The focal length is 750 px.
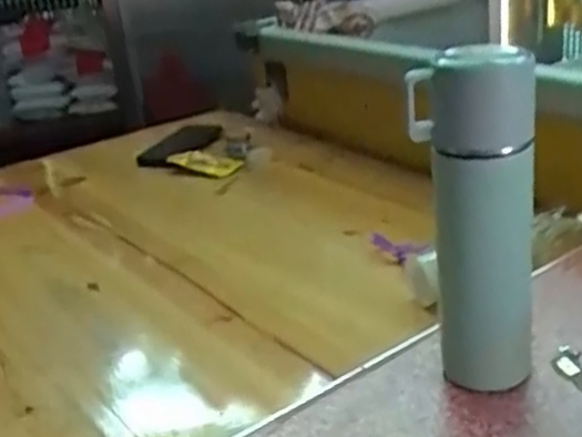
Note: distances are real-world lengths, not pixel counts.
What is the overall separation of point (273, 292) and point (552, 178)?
32.5 centimetres

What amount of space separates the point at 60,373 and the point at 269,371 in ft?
0.628

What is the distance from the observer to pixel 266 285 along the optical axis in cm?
81.9

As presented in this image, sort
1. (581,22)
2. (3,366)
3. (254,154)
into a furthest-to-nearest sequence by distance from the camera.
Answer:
1. (581,22)
2. (254,154)
3. (3,366)

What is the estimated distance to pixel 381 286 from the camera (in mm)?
737

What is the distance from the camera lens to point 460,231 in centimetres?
47.8

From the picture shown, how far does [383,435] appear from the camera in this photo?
51.2cm

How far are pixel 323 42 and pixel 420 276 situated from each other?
1.577ft

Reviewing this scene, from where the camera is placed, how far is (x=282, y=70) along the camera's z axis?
1.107m

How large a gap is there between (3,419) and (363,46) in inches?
29.19

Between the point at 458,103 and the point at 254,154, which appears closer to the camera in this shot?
the point at 458,103

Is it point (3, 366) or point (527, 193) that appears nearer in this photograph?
point (527, 193)

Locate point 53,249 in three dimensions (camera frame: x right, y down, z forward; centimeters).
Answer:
(-29.6, 3.8, 95.0)

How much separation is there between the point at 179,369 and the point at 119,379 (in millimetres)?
56

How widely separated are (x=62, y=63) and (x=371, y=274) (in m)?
1.788

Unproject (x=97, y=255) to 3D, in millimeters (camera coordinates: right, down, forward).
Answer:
(-233, 45, 912)

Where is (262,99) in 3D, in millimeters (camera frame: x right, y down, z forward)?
(-45, -186, 1173)

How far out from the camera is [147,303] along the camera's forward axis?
0.787m

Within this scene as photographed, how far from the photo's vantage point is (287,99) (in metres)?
1.176

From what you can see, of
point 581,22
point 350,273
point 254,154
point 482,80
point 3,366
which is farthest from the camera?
point 581,22

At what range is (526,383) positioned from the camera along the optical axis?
0.541 meters

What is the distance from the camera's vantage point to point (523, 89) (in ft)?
1.447
